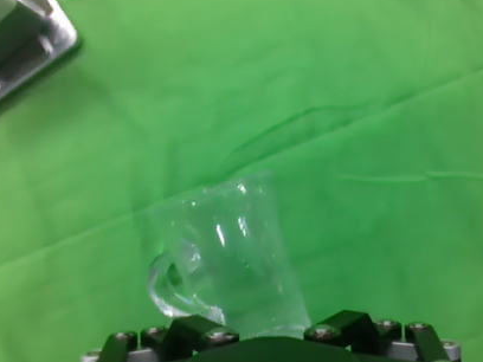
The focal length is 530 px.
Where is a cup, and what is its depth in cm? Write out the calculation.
Location: (220, 277)
Edges: (149, 291), (285, 253)
Size in the image = √((285 - 149)² + (291 - 253)²) = 141 px
Real size ≈ 11.1 cm
Distance from the camera = focal length · real size / size in the image = 530 · 11.1 / 141 = 41.7 cm
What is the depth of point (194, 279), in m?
0.414
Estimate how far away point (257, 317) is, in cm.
40.9
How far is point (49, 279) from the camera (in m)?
0.429
